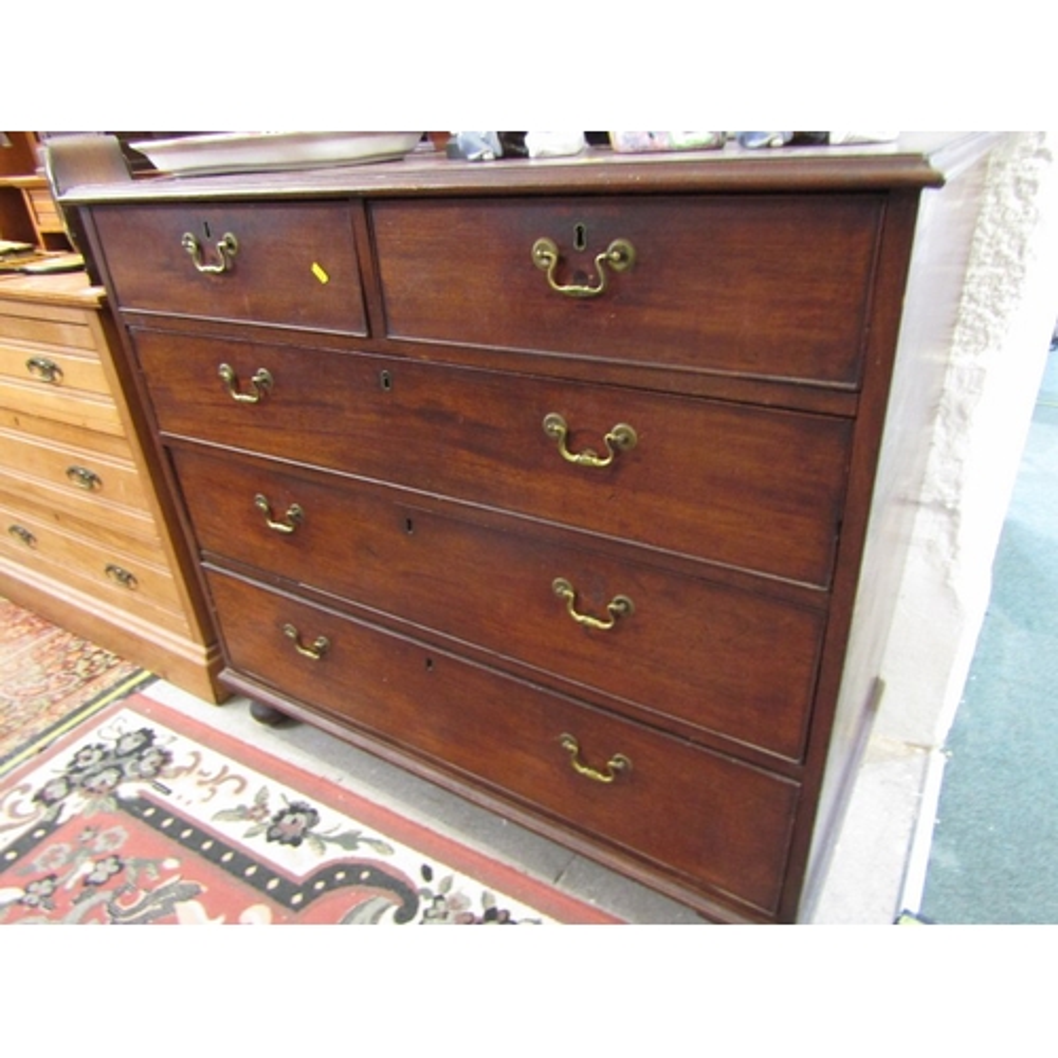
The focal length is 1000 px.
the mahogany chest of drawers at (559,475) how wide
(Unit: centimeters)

approximately 104.6 centimeters

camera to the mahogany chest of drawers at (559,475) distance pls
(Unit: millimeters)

approximately 1101 millimeters

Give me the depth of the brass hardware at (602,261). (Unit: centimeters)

approximately 96.3 centimeters

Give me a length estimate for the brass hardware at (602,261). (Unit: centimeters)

approximately 9.1 centimeters

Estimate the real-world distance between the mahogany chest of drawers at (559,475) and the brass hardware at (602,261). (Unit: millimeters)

approximately 244 millimeters

